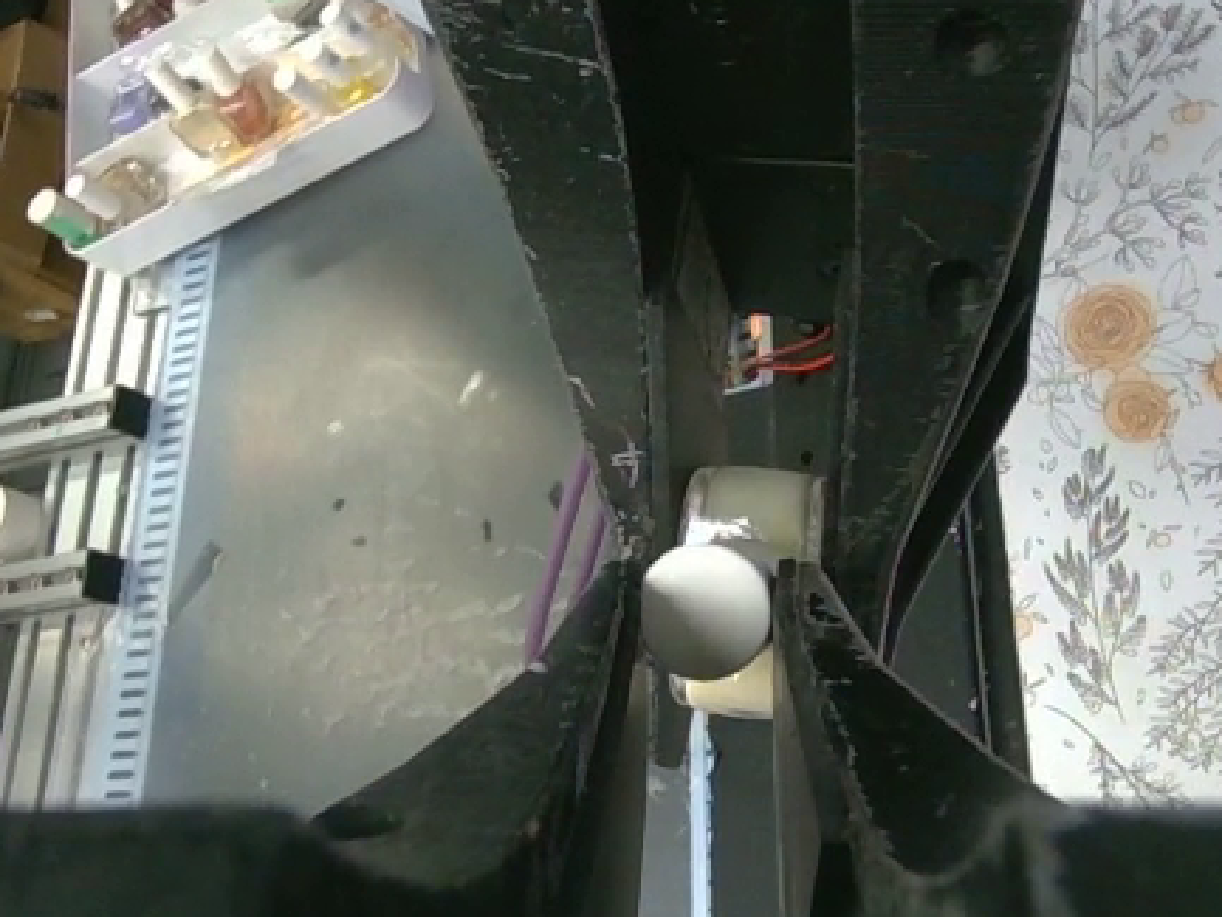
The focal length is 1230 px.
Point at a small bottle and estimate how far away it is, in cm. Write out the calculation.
Pixel: (244, 105)
Endpoints: (207, 48), (264, 138)
Size in pixels = √((264 − 207)² + (138 − 48)²) = 107 px
Physical size ≈ 6.2 cm
Depth = focal length × physical size ÷ size in pixels = 1230 × 6.2 ÷ 107 = 71.3 cm
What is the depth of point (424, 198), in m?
0.729
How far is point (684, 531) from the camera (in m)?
0.171
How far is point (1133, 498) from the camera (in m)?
0.502
